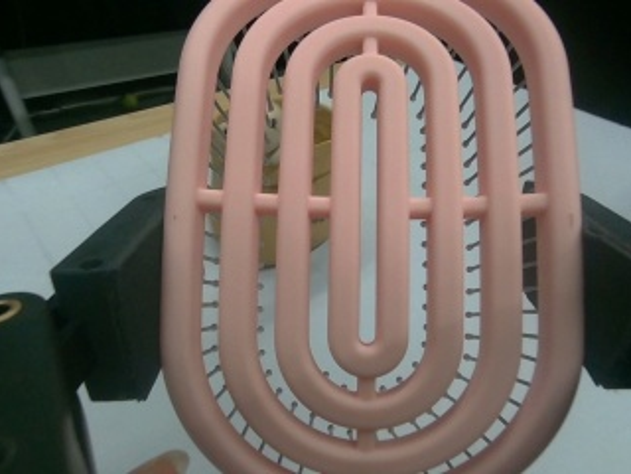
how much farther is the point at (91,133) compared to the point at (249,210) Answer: about 33.8 cm
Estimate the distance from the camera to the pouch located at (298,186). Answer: about 7.3 cm
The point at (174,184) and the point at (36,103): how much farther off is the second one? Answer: about 156.2 cm
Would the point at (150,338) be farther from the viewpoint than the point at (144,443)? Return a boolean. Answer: false
